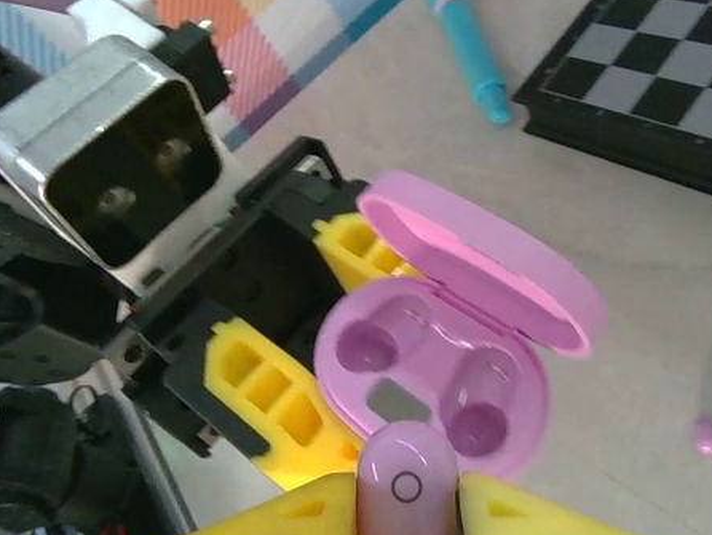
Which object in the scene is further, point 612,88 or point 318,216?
point 612,88

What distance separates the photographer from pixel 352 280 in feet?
0.596

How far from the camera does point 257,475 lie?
499mm

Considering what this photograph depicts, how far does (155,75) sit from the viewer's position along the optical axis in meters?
0.140

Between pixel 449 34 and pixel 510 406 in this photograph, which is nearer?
pixel 510 406

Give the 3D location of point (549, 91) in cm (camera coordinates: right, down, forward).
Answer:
(16.0, -14.5, 50.8)

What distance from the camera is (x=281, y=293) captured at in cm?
20.6

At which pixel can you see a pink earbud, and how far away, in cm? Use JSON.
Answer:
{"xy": [404, 505], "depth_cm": 8.6}

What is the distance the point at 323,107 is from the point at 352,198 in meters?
0.538

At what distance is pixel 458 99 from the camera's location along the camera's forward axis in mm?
611

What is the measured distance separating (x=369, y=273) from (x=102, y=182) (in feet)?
0.229

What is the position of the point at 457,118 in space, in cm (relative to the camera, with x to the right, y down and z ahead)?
(9.8, -14.2, 59.8)

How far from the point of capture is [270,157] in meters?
0.700

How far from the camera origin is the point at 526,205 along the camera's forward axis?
0.512 m

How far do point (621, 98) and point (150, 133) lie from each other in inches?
16.70

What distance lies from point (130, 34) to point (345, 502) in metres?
0.134

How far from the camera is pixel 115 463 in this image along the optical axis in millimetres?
516

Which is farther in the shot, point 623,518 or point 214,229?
point 623,518
